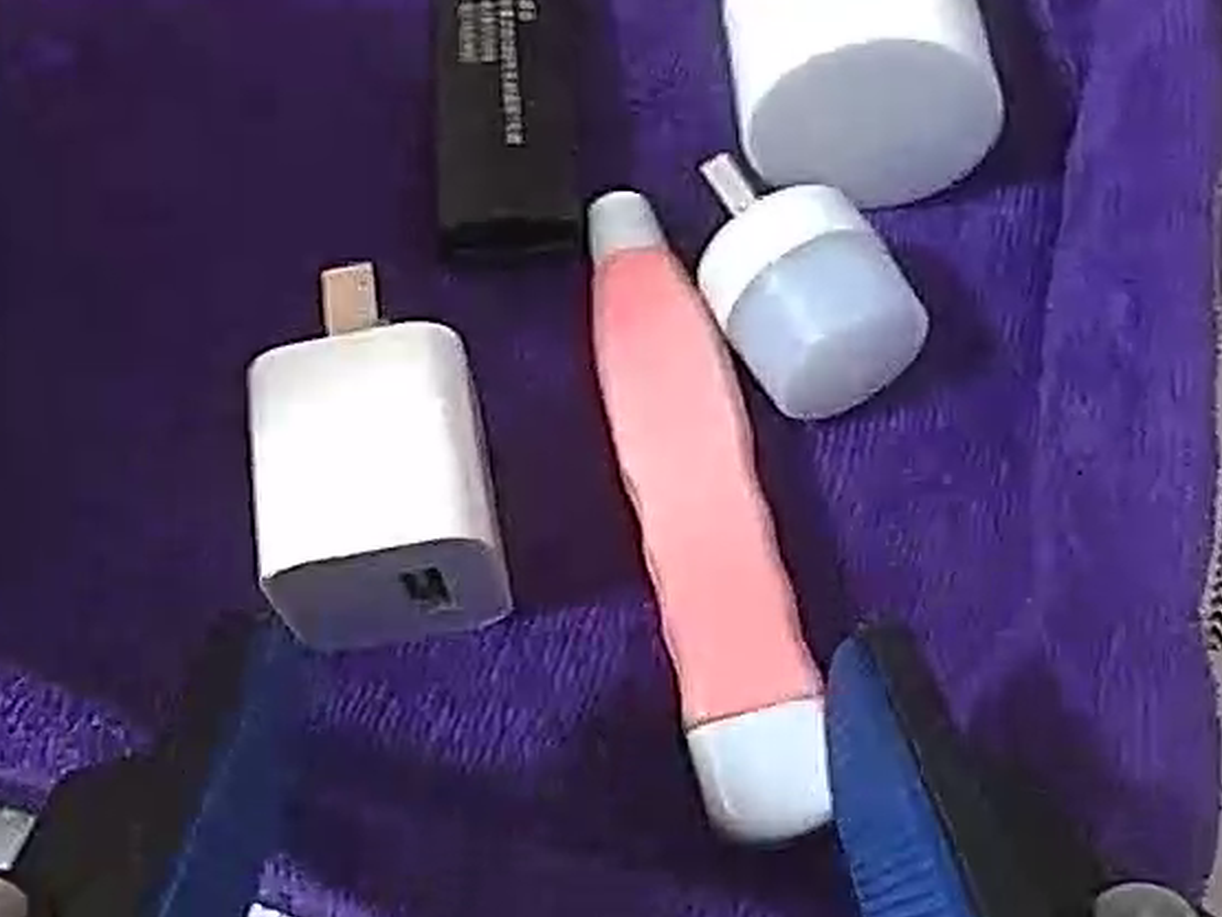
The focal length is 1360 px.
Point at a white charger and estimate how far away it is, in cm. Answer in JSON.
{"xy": [368, 484], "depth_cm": 14.5}
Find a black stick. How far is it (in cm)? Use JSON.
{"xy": [508, 53], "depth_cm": 19.9}
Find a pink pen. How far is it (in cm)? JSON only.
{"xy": [682, 509], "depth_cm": 15.6}
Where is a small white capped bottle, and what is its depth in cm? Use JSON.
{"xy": [809, 300], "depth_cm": 15.9}
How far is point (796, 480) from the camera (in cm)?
16.8
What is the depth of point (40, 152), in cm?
21.2
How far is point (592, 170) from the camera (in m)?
0.199
